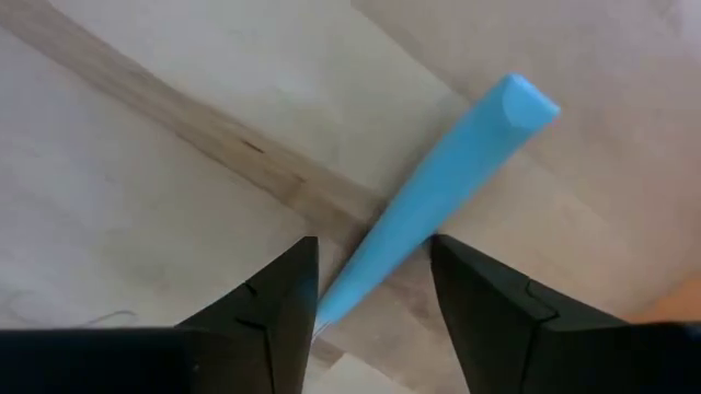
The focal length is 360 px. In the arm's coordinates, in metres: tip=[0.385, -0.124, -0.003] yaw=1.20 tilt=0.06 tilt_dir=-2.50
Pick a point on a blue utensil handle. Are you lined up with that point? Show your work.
Blue utensil handle: at (439, 187)
Where the gripper would land: (383, 255)
Offset right in the picture ≈ 0.013 m
Offset up in the picture ≈ 0.024 m
Picture right, in the arm's axes = (cos(yaw), sin(yaw)) = (cos(1.20), sin(1.20)) = (0.362, 0.932)
Picture up, in the arm's axes = (-sin(yaw), cos(yaw)) = (-0.932, 0.362)
Move = offset right * picture right + offset up * picture up = 0.013 * (0.362, 0.932) + 0.024 * (-0.932, 0.362) = (-0.018, 0.021) m
Target = tip + move = (0.385, -0.124) + (-0.018, 0.021) = (0.367, -0.103) m
Length of the move = sqrt((-0.018)^2 + 0.021^2) = 0.028 m
Lined up (within 0.02 m)? 0.028 >= 0.02, so no
